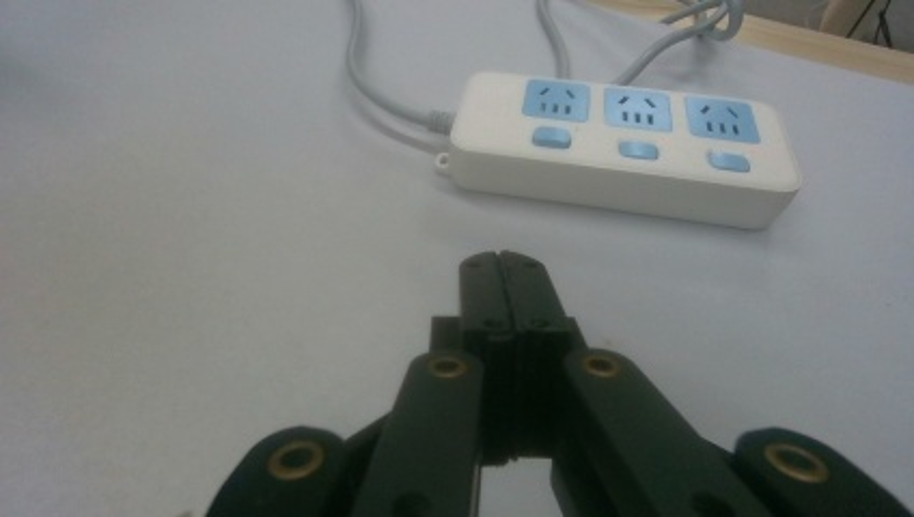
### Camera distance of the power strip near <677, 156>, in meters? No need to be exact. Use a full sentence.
The power strip near <677, 156> lies at roughly 0.22 meters from the camera.

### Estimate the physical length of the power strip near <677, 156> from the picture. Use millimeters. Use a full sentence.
The maximum extent of the power strip near <677, 156> is roughly 162 millimeters.

